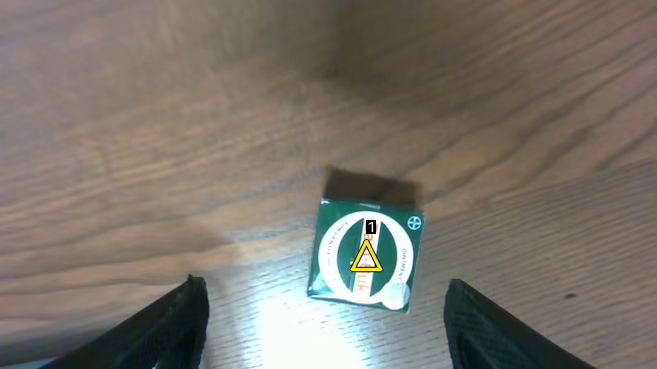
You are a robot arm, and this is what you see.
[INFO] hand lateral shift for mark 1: 2.4 cm right
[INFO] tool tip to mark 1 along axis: 9.2 cm
